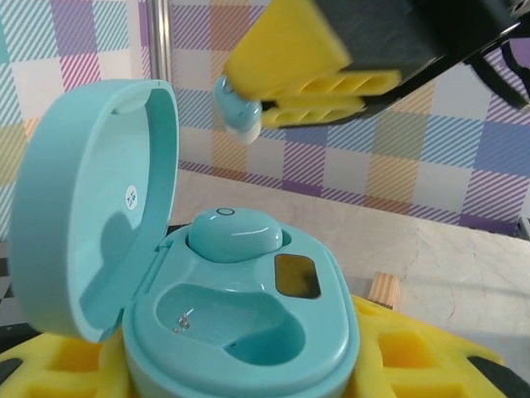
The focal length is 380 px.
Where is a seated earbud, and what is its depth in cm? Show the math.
Position in the image: (233, 234)
Endpoints: (189, 235), (282, 235)
Size in the image = 282 - 189 = 93 px
Real size ~ 2.1 cm
Depth = focal length * real size / size in the image = 380 * 2.1 / 93 = 8.6 cm
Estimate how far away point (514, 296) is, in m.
0.476
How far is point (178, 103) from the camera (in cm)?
89.2
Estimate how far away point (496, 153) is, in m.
0.650
